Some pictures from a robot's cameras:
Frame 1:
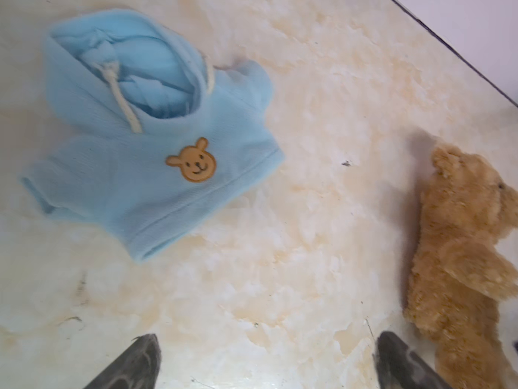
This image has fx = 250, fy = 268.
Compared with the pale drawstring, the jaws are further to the right in the image.
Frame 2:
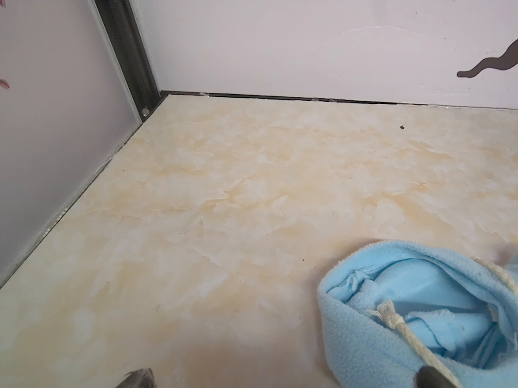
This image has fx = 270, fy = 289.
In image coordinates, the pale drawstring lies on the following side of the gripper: right.
